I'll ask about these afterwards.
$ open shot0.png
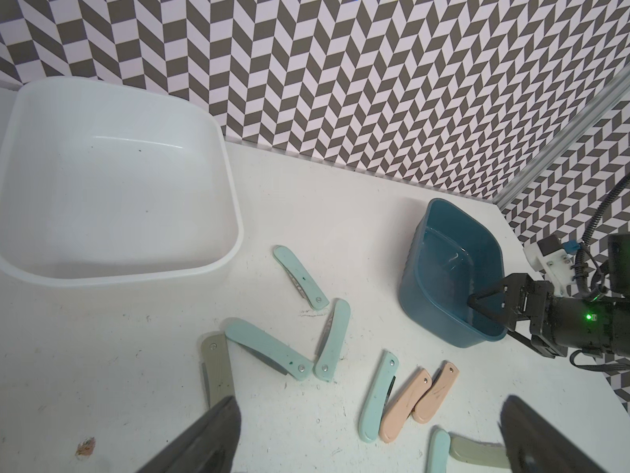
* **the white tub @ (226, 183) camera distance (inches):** 13
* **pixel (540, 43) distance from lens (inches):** 17
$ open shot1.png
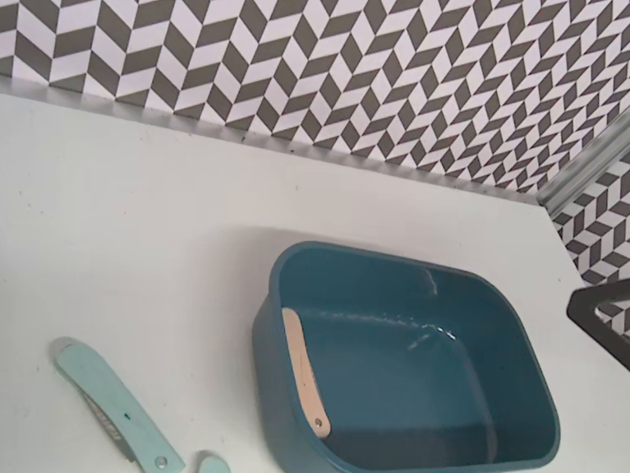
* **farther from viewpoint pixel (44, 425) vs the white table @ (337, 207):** white table @ (337, 207)
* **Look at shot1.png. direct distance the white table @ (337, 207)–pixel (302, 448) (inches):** 11
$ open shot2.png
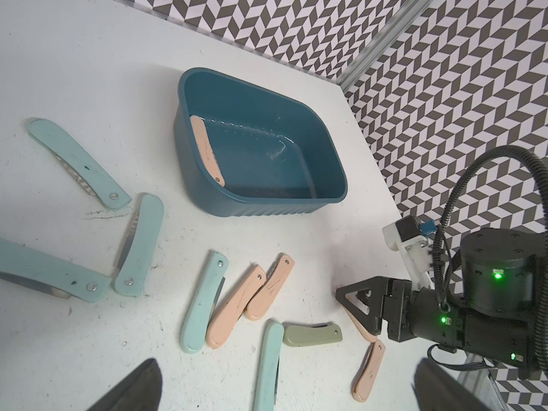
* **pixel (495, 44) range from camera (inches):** 21
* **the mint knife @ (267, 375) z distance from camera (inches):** 10
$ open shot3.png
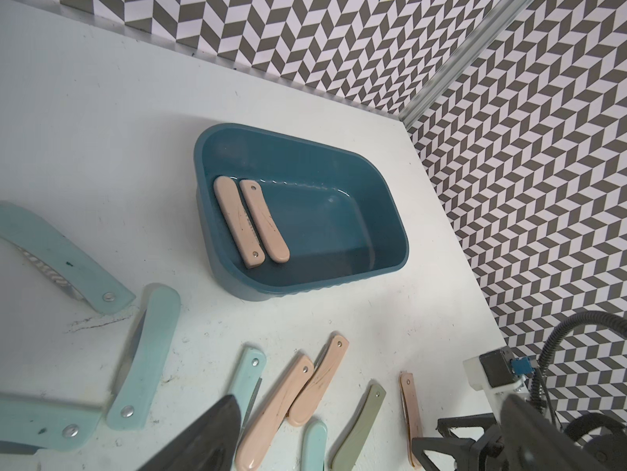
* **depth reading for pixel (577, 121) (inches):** 17
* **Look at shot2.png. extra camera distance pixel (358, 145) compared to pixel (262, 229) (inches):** 12
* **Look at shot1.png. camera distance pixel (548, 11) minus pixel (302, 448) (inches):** 10
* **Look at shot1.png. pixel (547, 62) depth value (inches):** 25
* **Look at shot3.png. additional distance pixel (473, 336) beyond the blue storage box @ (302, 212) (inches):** 3
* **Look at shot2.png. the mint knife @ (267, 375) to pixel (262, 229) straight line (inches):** 7
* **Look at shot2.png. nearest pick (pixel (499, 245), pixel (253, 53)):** pixel (499, 245)
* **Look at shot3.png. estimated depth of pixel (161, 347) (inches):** 9
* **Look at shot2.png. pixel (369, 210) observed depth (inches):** 22
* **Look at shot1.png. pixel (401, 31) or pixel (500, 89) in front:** pixel (401, 31)
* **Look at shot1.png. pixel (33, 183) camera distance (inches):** 15
